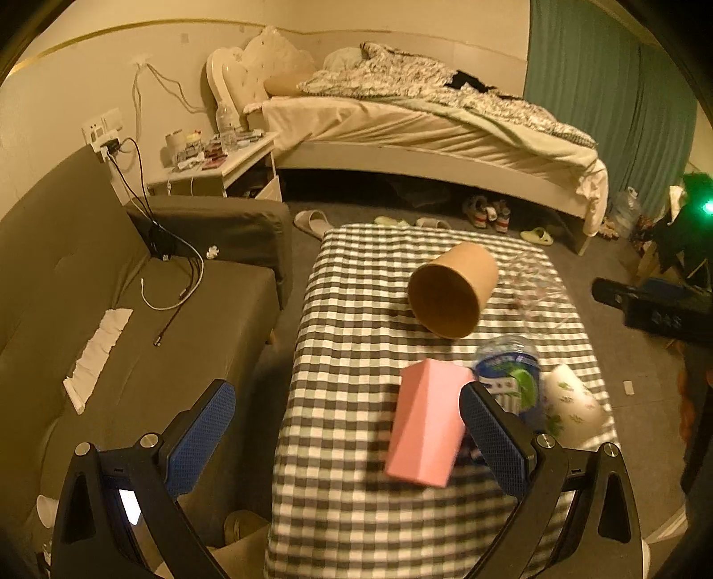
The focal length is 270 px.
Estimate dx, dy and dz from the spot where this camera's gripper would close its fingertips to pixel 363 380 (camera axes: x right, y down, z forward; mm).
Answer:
(17, 39, 130)

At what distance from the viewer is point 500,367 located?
0.660ft

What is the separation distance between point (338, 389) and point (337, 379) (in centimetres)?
1.0

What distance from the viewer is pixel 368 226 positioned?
1.407 ft

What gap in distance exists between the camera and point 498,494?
0.178 meters

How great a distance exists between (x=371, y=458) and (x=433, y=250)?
0.296m

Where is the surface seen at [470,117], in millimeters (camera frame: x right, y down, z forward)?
(549, -826, 909)

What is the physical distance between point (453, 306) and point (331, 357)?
14.7cm

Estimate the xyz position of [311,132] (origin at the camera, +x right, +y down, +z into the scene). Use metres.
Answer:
(-0.162, -0.811, 1.095)

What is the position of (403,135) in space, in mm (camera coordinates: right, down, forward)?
(254, -758, 1041)

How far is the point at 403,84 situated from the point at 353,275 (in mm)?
1276

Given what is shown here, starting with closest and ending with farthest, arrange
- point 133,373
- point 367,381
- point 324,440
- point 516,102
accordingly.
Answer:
point 324,440, point 367,381, point 133,373, point 516,102

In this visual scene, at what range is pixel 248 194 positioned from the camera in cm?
106.8

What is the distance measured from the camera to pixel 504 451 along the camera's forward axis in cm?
6.8

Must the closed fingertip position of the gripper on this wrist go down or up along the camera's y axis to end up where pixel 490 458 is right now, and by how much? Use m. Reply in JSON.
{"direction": "down", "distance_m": 0.020}

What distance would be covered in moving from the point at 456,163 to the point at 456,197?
42.9 centimetres

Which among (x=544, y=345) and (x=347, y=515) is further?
(x=544, y=345)

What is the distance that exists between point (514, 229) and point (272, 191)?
1.320 meters

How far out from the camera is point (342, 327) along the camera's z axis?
301mm

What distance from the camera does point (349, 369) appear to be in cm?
26.9

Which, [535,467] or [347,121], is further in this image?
[347,121]

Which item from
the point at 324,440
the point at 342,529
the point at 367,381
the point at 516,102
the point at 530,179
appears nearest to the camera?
the point at 342,529

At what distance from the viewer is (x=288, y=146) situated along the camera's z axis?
3.725ft

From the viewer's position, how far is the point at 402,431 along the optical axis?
0.615 ft

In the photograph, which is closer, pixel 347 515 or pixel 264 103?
pixel 347 515

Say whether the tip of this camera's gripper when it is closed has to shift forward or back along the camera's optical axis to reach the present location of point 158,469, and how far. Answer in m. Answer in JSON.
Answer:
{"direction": "back", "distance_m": 0.076}

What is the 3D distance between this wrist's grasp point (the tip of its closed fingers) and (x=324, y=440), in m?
0.126
